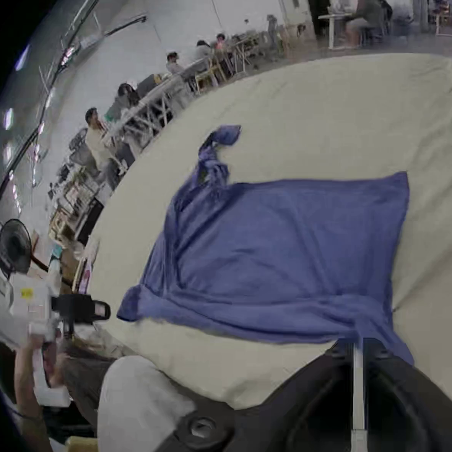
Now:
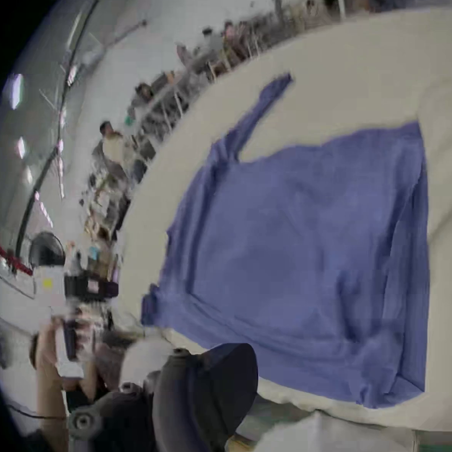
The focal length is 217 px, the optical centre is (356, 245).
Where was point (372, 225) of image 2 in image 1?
[373, 268]
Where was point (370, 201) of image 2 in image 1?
[370, 246]
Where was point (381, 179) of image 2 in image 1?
[380, 225]
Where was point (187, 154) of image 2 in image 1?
[164, 169]
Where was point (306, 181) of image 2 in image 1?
[304, 220]
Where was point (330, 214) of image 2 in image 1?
[331, 256]
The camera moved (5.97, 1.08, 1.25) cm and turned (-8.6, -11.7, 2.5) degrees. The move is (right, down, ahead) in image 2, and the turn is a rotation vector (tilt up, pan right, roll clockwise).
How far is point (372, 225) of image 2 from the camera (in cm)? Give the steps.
Match in image 1: (373, 268)
Lens distortion: small
Without the rotation = (373, 268) rotated by (8.6, 11.7, -2.5) degrees = (419, 234)
Parallax in x = 419 − 372 = 47 px
Pixels from centre = 419 − 356 = 63 px
Depth = (focal length × move right − pixels from centre × move ahead) ÷ parallax = (217 × 5.97 − 63 × 1.25) ÷ 47 = (1295.49 − 78.75) ÷ 47 = 1216.74 ÷ 47 = 25.9 cm
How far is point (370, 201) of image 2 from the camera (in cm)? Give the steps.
Match in image 1: (370, 246)
Lens distortion: small
Without the rotation = (370, 246) rotated by (8.6, 11.7, -2.5) degrees = (416, 211)
Parallax in x = 416 − 370 = 46 px
Pixels from centre = 416 − 356 = 60 px
Depth = (focal length × move right − pixels from centre × move ahead) ÷ parallax = (217 × 5.97 − 60 × 1.25) ÷ 46 = (1295.49 − 75) ÷ 46 = 1220.49 ÷ 46 = 26.5 cm
